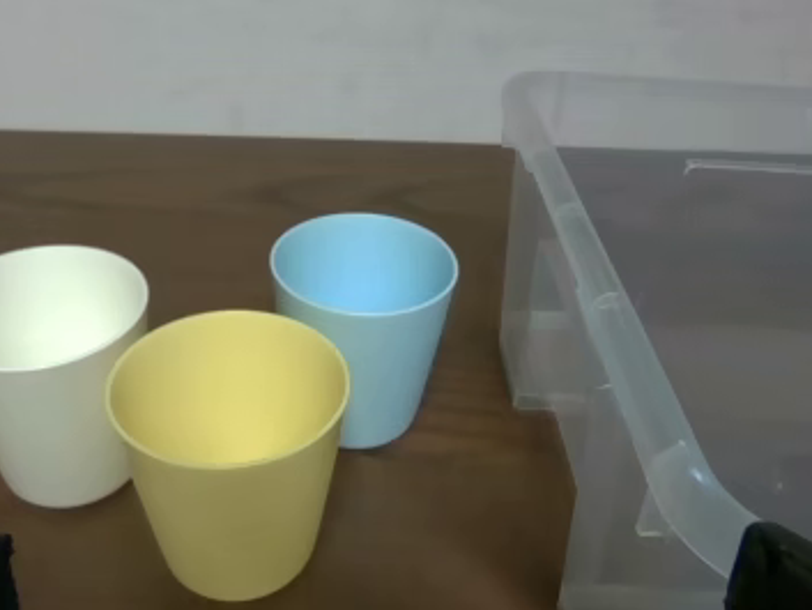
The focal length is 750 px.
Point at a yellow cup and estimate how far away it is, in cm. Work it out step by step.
Position in the image: (228, 385)
Edges: (200, 317), (295, 576)
Size in the image = sqrt((295 - 200)^2 + (576 - 317)^2) = 276 px
Real size: about 10.0 cm
Depth = focal length * real size / size in the image = 750 * 10.0 / 276 = 27.2 cm
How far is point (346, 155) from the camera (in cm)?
58.4
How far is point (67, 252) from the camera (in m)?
0.299
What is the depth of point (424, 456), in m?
0.332
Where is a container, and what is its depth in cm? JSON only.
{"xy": [797, 293], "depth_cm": 40.7}
